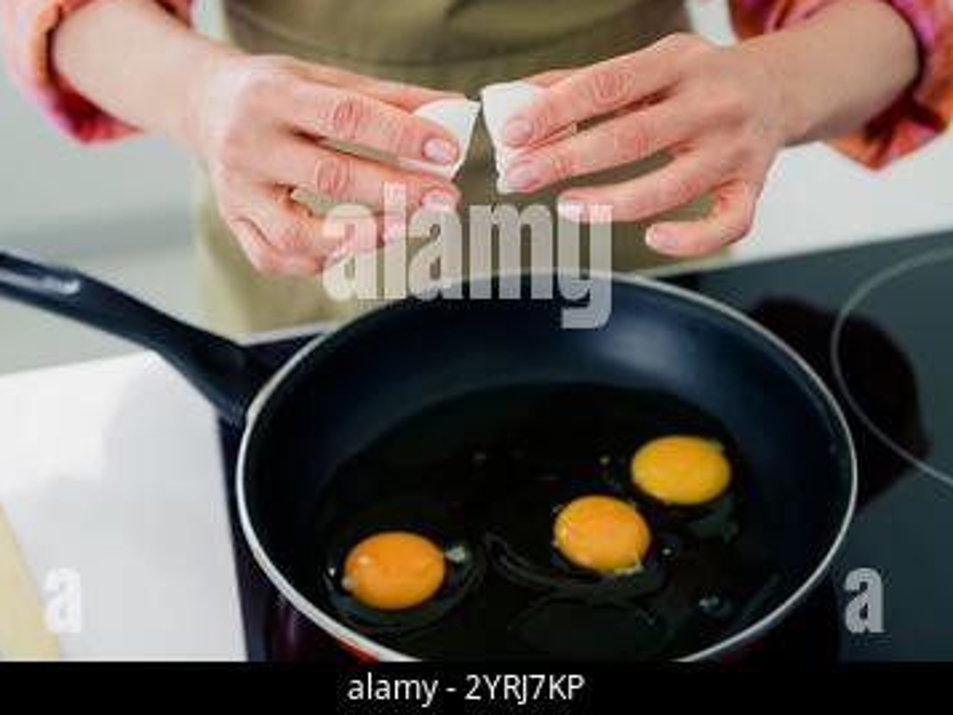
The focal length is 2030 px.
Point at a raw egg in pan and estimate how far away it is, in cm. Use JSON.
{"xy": [682, 470], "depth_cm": 86.0}
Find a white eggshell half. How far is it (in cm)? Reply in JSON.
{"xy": [500, 116], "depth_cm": 78.5}
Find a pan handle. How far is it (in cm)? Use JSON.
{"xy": [129, 324], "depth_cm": 86.0}
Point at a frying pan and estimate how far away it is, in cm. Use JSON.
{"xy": [484, 361], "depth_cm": 93.6}
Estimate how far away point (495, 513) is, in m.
0.850
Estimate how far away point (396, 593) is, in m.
0.814
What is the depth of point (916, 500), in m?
0.867
